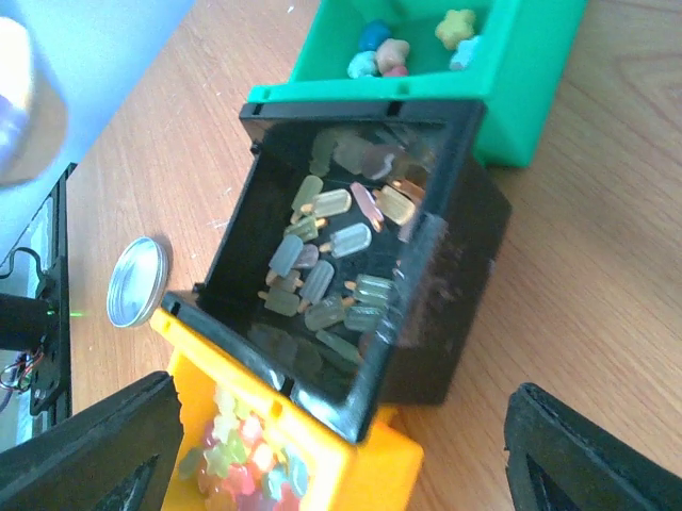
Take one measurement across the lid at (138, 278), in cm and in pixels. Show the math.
Real size: about 8.5 cm
Edge pixels: (122, 327), (151, 240)
Size in the image = sqrt((151 - 122)^2 + (327 - 240)^2) = 92 px
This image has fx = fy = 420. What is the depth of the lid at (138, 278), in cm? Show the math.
Depth = focal length * real size / size in the image = 420 * 8.5 / 92 = 38.8 cm
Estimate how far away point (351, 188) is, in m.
0.263
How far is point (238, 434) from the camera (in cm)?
25.4
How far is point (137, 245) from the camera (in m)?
0.411
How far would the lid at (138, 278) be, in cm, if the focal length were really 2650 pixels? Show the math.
Depth = focal length * real size / size in the image = 2650 * 8.5 / 92 = 244.8 cm
